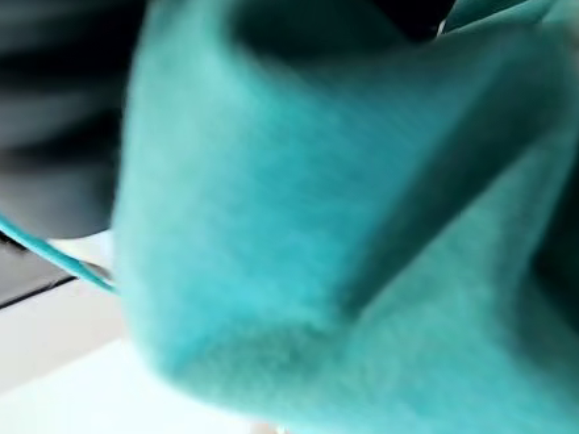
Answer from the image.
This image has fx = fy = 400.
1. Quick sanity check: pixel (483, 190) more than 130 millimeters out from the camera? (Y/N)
N
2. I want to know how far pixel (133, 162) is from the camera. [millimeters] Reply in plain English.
From the lens, pixel (133, 162) is about 62 millimeters away.
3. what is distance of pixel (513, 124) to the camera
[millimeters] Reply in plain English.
Seen from the camera, pixel (513, 124) lies at a depth of 51 millimeters.
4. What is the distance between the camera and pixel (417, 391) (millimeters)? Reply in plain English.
The range from the camera to pixel (417, 391) is 52 millimeters.
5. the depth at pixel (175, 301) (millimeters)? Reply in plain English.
In this image, the depth of pixel (175, 301) is roughly 61 millimeters.
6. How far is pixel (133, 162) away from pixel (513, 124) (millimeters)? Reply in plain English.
Straight-line distance, pixel (133, 162) to pixel (513, 124): 54 millimeters.
